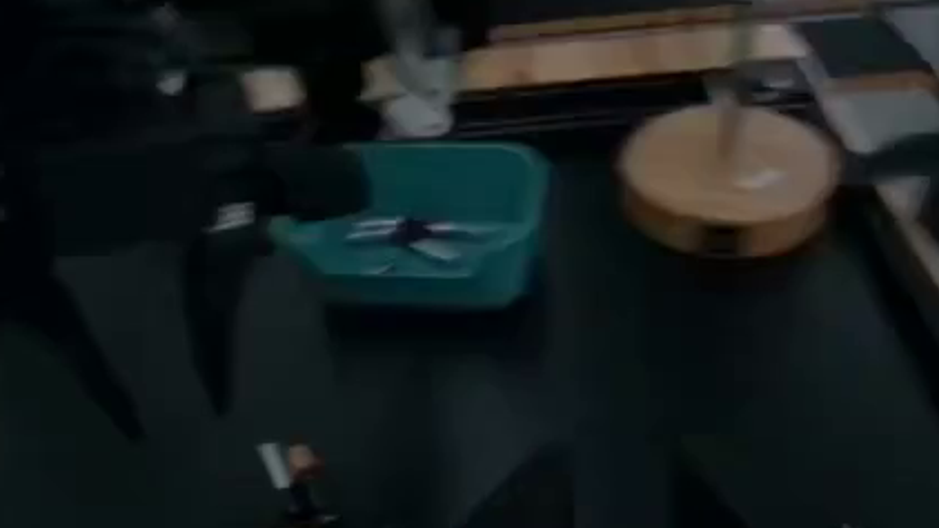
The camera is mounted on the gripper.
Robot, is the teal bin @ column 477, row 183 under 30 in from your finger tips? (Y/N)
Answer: Y
